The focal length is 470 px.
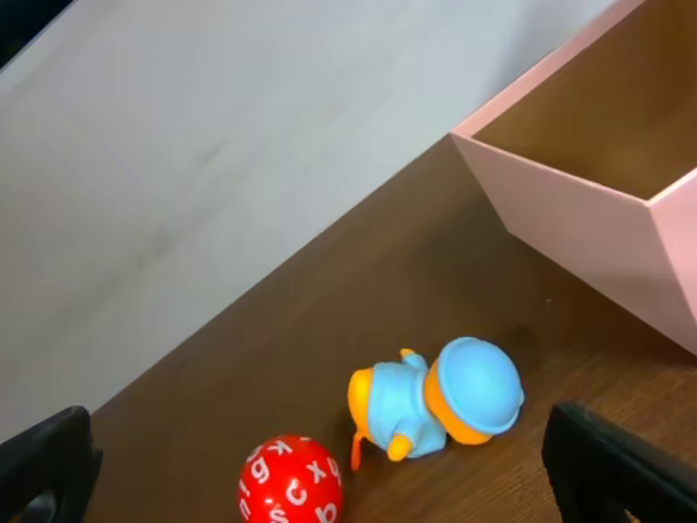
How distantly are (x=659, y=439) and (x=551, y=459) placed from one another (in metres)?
0.168

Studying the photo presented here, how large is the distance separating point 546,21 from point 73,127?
583 mm

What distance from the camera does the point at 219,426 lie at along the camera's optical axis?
0.450 meters

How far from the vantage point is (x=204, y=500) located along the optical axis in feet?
1.258

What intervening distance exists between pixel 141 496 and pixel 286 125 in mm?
433

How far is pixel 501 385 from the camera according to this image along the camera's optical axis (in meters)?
0.254

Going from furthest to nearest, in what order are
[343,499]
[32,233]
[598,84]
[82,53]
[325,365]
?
[32,233], [82,53], [325,365], [598,84], [343,499]

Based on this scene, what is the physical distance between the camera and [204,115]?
550mm

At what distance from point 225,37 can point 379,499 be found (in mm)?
489

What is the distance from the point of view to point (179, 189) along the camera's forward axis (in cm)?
57.7

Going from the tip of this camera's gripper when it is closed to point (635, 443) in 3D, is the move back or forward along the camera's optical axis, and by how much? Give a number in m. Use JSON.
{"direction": "back", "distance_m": 0.019}

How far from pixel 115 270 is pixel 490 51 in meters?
0.551

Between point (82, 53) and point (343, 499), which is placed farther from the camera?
point (82, 53)

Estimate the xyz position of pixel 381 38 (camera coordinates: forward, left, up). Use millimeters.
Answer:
(559, -38, 264)

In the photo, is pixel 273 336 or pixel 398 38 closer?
pixel 273 336

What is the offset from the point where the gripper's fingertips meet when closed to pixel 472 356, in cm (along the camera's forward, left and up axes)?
(16.8, -7.4, -1.8)

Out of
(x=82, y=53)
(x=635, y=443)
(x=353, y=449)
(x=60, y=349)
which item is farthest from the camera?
(x=60, y=349)

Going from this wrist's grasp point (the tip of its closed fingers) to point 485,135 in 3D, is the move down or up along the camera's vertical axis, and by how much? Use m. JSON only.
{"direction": "up", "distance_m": 0.127}

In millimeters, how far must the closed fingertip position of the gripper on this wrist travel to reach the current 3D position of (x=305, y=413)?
308

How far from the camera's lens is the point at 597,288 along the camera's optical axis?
0.942 ft

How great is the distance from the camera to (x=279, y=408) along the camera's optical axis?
0.415 m

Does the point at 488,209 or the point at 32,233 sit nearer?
the point at 488,209

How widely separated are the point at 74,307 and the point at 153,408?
179mm

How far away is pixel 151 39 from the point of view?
0.509 m

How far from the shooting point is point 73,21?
487 mm

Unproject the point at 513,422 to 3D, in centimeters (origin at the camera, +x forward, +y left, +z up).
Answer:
(27.1, -9.3, -9.1)

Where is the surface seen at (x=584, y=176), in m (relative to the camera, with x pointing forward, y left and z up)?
(0.385, -0.188, 0.068)
